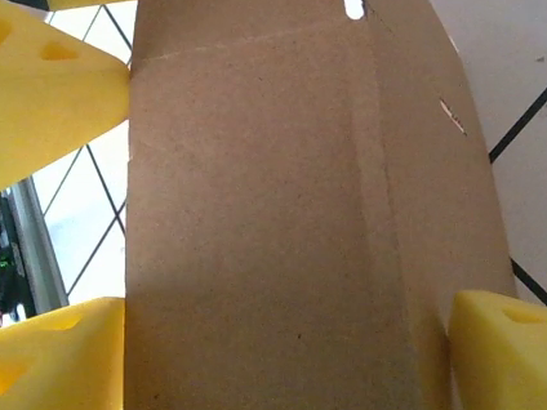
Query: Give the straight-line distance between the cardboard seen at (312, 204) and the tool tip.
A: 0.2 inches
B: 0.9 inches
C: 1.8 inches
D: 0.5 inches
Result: B
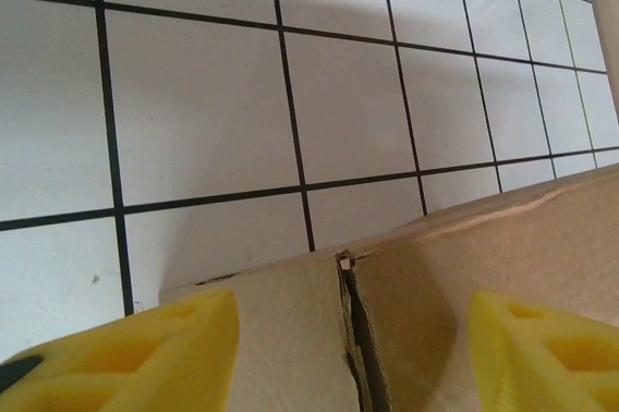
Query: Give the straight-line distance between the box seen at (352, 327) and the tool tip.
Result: 0.2 inches.
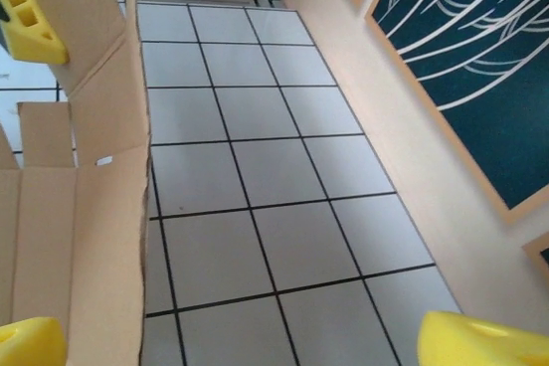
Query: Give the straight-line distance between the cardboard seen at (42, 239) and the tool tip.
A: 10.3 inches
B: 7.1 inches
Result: A
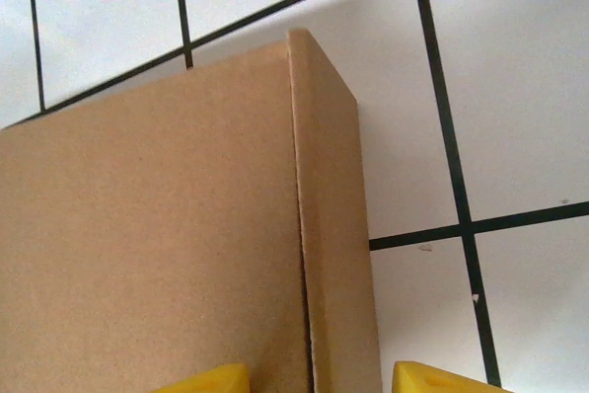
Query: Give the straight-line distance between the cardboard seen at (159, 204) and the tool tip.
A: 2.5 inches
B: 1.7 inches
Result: A
